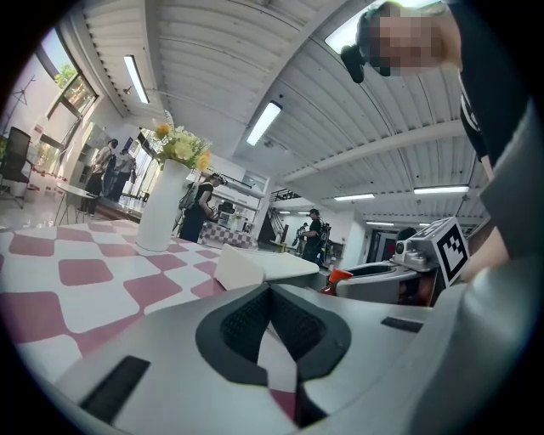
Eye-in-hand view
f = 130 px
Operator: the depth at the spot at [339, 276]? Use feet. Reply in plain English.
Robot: In camera coordinates, the spot at [339, 276] has a depth of 0.5 ft.
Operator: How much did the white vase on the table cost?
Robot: Can't tell from the photo.
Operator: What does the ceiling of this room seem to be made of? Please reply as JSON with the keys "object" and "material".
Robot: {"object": "ceiling", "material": "corrugated metal, painted white"}
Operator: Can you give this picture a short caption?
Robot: A gripper's view of a busy workshop
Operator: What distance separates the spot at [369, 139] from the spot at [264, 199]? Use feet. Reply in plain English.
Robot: A string stretched from the spot at [369, 139] to the spot at [264, 199] would measure 10.3 ft.
